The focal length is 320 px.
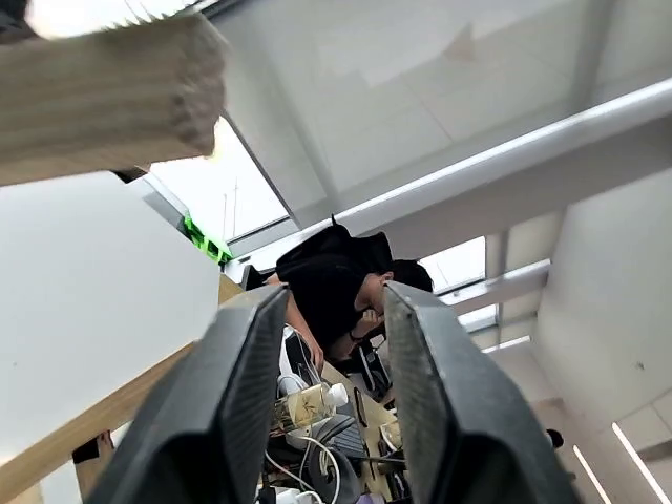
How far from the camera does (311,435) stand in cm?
64.1

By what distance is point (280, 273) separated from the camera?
122.5 centimetres

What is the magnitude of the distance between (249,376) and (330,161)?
1.80m

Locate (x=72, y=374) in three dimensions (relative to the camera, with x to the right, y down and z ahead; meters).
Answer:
(-0.307, 0.121, 0.371)

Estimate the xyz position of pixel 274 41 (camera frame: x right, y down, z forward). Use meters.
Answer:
(-0.244, -0.918, 1.279)

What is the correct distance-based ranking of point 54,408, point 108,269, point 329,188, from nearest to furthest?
point 54,408 → point 108,269 → point 329,188

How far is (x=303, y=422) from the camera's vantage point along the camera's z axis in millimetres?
616

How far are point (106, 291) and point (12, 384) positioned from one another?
0.17m

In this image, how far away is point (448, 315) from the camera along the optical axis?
7.5 centimetres

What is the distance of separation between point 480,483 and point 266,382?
4.8 cm

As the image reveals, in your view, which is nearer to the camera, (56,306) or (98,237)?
(56,306)

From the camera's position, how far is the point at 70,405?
14.02 inches

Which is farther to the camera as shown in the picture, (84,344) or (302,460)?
(302,460)

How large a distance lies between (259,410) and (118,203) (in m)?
0.61

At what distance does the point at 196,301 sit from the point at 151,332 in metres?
0.14

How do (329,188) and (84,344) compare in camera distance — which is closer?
(84,344)

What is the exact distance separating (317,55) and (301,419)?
1.39 m

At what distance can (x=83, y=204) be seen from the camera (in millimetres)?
475

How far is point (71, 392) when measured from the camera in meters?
0.36

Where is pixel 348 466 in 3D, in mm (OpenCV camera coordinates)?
(26, 414, 675)

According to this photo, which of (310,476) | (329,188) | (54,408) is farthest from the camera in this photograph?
(329,188)

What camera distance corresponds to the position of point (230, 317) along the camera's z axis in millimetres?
74

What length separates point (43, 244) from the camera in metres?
0.40
